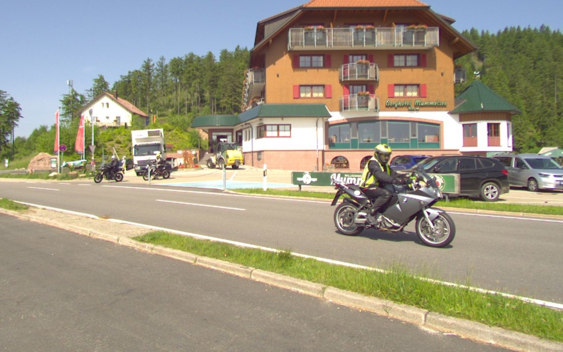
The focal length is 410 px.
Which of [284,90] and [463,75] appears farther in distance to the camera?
[463,75]

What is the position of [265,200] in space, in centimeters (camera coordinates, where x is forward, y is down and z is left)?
(1464, 83, 61)

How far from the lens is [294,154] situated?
38448 mm

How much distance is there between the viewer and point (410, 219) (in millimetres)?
7108

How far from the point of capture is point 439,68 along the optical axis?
4093 centimetres

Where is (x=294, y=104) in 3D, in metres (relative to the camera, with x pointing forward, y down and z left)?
(39.46, -6.70, -1.23)

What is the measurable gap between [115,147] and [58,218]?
201ft

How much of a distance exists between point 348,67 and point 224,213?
31373 millimetres

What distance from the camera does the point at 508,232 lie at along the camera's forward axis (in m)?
8.34

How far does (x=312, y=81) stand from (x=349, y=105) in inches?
166

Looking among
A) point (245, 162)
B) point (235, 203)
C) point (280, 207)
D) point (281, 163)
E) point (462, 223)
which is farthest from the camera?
point (245, 162)

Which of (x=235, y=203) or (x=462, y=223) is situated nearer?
(x=462, y=223)

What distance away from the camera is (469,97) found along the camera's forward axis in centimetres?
4147

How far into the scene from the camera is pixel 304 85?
39557mm

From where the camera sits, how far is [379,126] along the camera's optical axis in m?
40.7

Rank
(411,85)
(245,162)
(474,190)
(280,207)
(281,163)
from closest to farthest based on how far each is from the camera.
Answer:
(280,207)
(474,190)
(281,163)
(411,85)
(245,162)

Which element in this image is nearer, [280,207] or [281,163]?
[280,207]

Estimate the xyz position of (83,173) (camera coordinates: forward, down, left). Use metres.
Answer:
(35.35, -0.12, 17.95)

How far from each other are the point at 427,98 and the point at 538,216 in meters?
32.3

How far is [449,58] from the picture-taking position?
41.0 m

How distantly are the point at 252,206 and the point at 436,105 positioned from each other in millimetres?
33427

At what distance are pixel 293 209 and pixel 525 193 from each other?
13343mm

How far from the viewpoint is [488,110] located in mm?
39345
